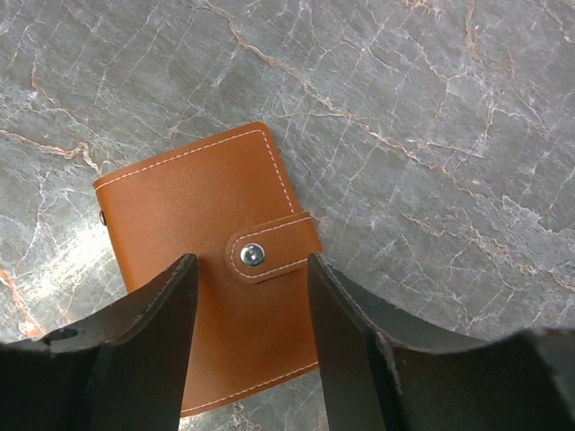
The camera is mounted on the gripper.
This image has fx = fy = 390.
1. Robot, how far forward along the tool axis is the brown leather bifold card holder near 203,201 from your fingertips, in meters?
Looks like 0.023 meters.
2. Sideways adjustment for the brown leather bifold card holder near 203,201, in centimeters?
Just about 2.0 centimeters to the left.
